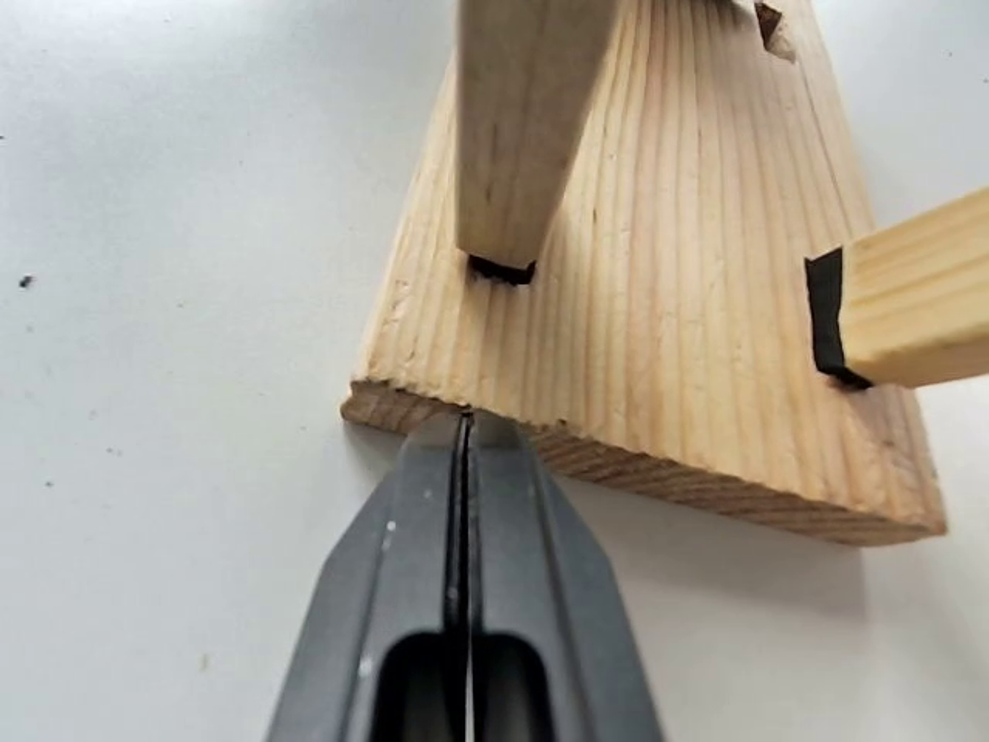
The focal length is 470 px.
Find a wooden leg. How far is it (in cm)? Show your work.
Pixel: (915, 277)
Opposite edges: (914, 218), (914, 387)
Apparent size = 387 - 218 = 169 px
True size: about 4.1 cm
Depth = focal length * true size / apparent size = 470 * 4.1 / 169 = 11.4 cm
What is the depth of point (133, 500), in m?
0.089
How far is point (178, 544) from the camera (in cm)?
8.7
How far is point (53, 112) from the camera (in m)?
0.113
